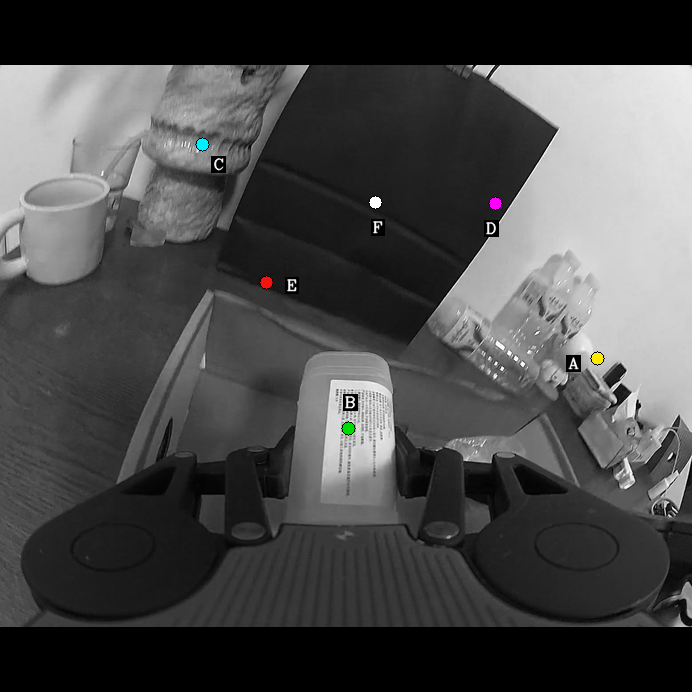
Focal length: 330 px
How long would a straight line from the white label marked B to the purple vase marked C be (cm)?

31.3 centimetres.

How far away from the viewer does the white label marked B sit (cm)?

12.0 centimetres.

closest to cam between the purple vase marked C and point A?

The purple vase marked C.

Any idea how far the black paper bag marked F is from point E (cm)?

14.7 centimetres.

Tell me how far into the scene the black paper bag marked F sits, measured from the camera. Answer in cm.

31.6 centimetres.

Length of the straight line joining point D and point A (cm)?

52.3 centimetres.

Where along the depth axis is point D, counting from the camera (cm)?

30.7 centimetres.

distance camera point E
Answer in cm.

35.7 centimetres.

